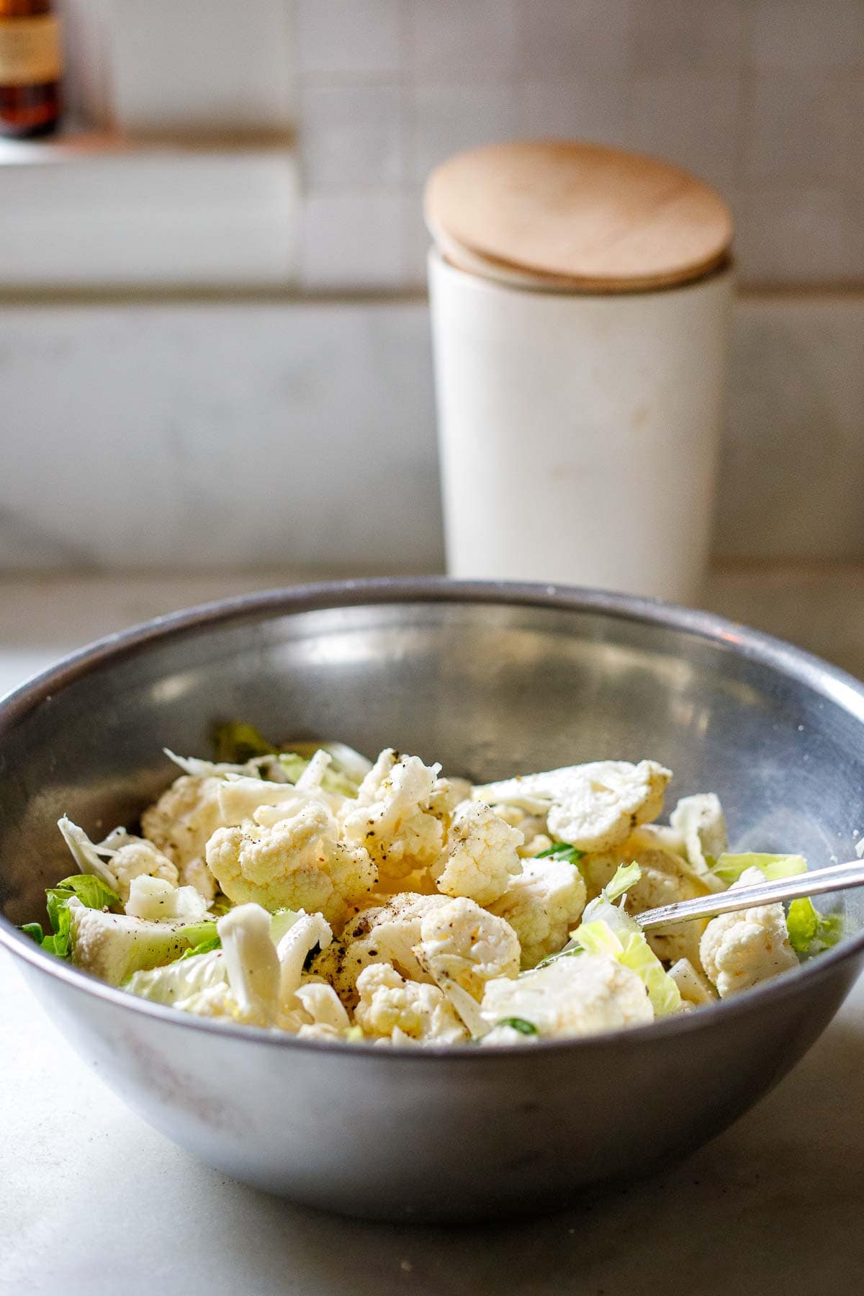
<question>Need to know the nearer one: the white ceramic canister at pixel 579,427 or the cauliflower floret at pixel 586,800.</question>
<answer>The cauliflower floret</answer>
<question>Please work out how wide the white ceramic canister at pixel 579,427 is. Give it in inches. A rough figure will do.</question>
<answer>5 in</answer>
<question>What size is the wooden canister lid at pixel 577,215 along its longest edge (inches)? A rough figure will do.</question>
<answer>5 in</answer>
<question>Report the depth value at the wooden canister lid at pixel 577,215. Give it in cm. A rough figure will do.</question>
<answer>89 cm</answer>
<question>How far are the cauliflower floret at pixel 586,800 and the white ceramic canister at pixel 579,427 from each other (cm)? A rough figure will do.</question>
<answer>22 cm</answer>
